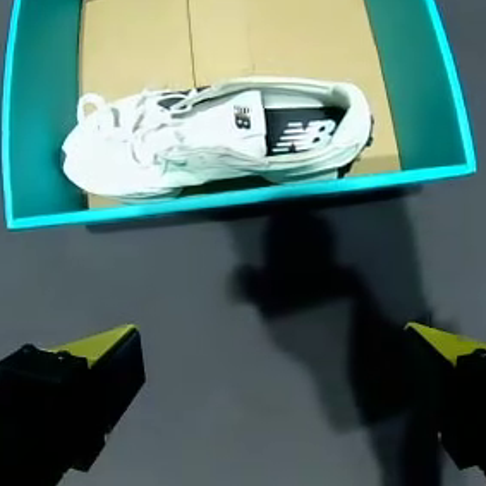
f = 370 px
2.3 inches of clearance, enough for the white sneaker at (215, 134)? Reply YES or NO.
NO
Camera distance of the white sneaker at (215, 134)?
approx. 10.8 inches
